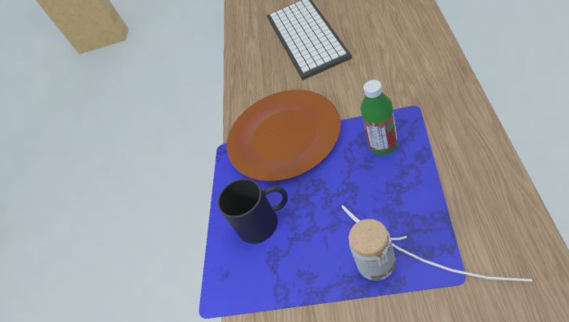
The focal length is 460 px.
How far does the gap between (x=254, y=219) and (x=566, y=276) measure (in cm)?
48.9

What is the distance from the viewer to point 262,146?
0.982 metres

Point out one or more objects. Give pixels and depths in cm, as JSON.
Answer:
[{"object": "keyboard", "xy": [308, 38], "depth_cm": 114.7}, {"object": "bottle", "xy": [379, 120], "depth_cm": 80.2}, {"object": "plate", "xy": [283, 135], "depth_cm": 98.4}]

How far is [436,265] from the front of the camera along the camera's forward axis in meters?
0.717

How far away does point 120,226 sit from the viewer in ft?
6.821

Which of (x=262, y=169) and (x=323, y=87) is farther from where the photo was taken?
(x=323, y=87)

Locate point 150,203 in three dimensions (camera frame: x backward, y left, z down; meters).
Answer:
(-2.113, 0.608, 0.194)

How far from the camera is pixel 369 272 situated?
2.322 feet

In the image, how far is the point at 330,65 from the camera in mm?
1075

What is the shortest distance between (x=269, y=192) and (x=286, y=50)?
48.2 cm

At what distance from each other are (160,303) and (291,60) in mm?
1142

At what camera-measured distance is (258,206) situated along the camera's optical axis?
77.9 centimetres

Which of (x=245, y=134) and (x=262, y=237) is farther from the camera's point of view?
(x=245, y=134)

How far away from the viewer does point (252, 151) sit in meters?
0.980

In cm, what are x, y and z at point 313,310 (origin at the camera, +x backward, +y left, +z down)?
(-73.7, -4.7, 24.2)

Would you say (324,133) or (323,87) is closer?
(324,133)

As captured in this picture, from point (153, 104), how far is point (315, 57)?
65.54 inches

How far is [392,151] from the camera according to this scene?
0.877 m
